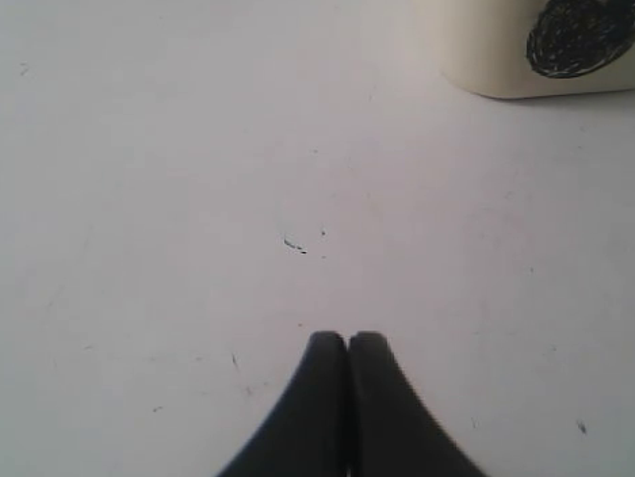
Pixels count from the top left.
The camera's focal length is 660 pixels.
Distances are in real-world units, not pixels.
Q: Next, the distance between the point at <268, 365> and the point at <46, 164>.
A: Roughly 19.4 centimetres.
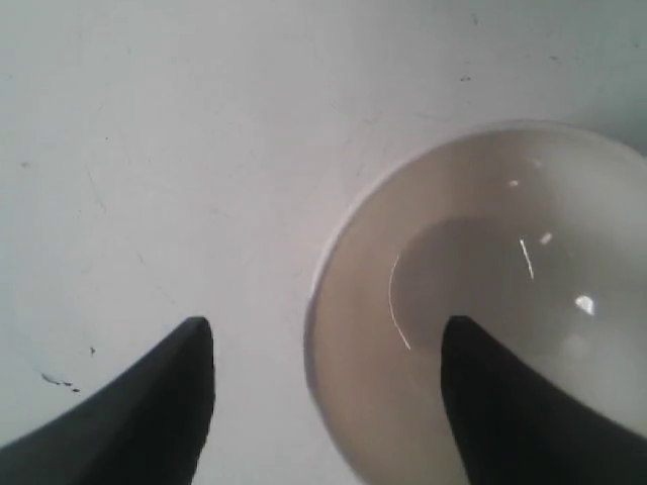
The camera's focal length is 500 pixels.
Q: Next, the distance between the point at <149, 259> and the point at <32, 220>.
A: Roughly 4.3 centimetres.
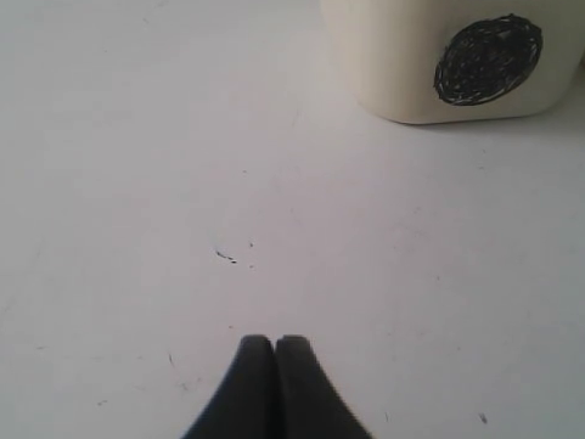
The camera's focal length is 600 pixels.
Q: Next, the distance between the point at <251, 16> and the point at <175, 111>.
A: Roughly 18.0 centimetres.
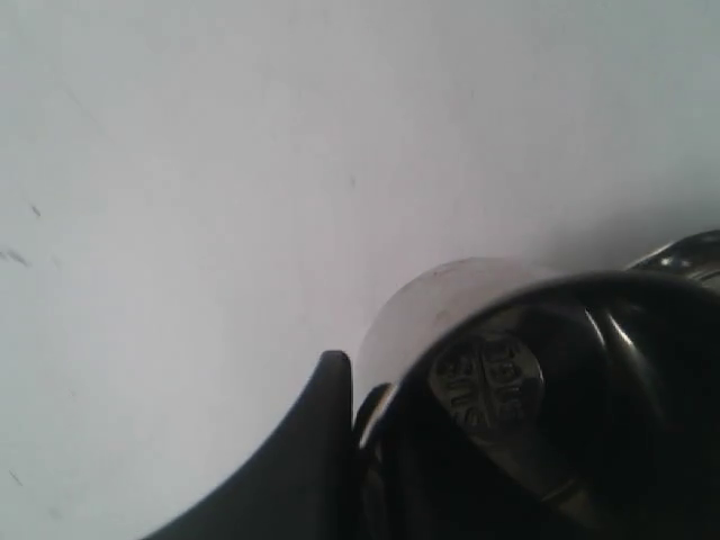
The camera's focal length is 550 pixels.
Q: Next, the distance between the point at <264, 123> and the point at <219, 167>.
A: Roughly 2.2 centimetres.
